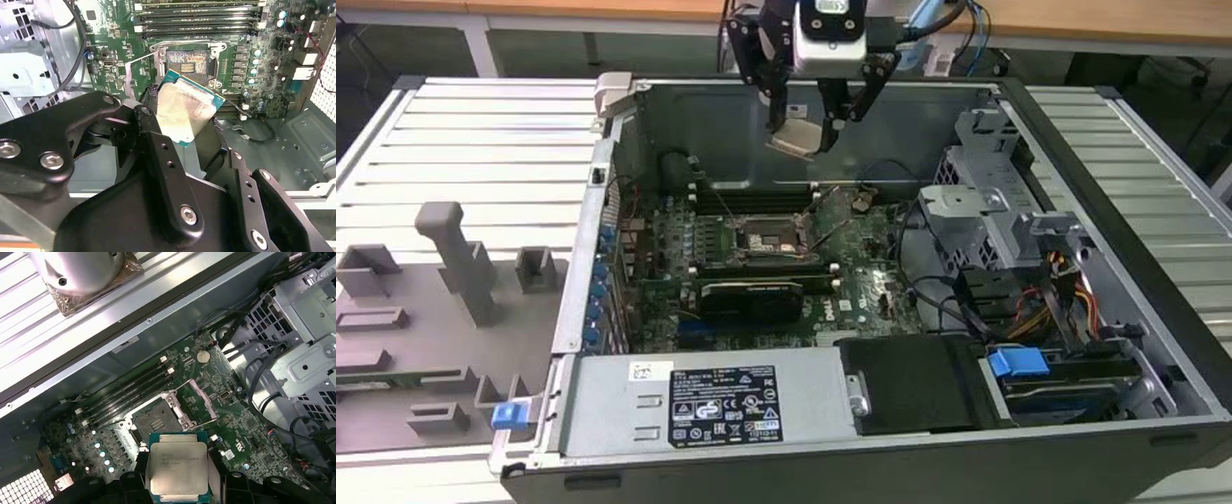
closer to camera (the green motherboard at (x=231, y=433) vs the cpu at (x=177, y=467)): cpu
estimated depth of pixel (x=231, y=343) (cm): 34
lens-to-pixel (x=17, y=460) distance (cm): 24
